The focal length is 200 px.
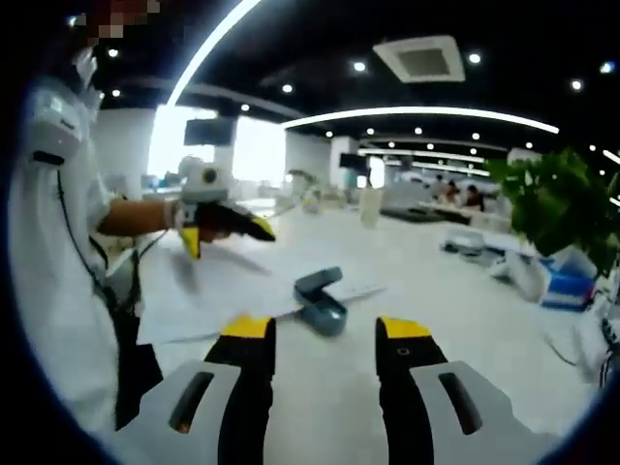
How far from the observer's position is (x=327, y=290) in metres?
0.244

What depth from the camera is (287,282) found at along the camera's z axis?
256 mm

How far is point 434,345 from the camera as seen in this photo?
2.71 inches

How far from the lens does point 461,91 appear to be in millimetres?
2380

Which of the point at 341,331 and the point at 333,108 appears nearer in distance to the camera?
the point at 341,331

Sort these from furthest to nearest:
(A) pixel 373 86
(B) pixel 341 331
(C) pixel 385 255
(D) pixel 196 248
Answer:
(A) pixel 373 86
(C) pixel 385 255
(D) pixel 196 248
(B) pixel 341 331

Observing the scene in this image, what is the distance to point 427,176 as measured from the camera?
4.737 meters

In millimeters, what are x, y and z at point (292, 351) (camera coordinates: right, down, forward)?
(-23, 98, 138)

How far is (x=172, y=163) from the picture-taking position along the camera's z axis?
3.325m

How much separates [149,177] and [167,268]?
313.6cm

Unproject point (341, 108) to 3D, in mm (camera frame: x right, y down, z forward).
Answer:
(475, -2820, 4353)

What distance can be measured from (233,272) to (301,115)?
5.424m

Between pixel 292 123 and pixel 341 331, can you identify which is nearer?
pixel 341 331

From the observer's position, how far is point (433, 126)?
439.3 cm

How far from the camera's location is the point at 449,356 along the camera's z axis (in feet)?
0.404

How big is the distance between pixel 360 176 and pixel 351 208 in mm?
3492

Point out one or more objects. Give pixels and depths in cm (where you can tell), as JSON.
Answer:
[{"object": "white paper sheet", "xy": [208, 292], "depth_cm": 20.3}, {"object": "green plant", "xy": [562, 200]}, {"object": "blue-grey hole punch", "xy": [321, 300], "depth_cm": 17.5}, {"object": "blue box", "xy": [567, 288]}]

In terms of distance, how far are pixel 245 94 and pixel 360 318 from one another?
16.190 feet
